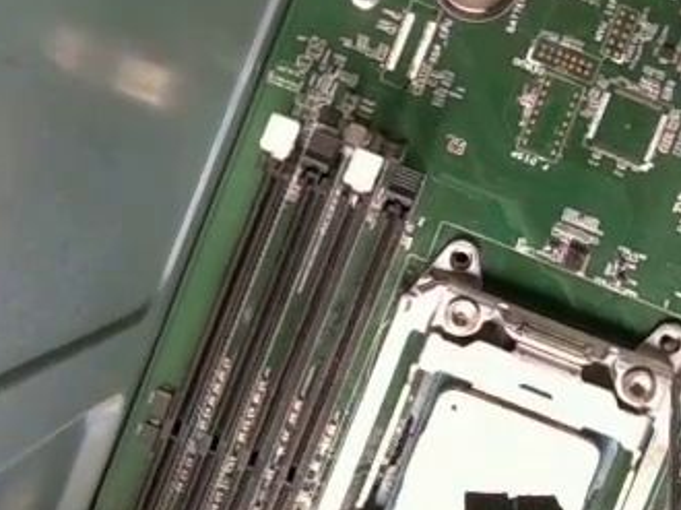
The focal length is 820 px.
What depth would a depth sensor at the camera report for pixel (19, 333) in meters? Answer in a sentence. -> It's about 0.14 m away.
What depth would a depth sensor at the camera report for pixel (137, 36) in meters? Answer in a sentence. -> It's about 0.14 m away.
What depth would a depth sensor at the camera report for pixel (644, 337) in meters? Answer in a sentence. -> It's about 0.20 m away.
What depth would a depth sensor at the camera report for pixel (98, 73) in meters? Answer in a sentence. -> It's about 0.13 m away.
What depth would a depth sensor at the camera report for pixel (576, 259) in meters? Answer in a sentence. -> It's about 0.20 m away.
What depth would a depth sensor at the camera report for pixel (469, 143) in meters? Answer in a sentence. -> It's about 0.20 m away.
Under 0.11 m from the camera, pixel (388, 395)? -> no
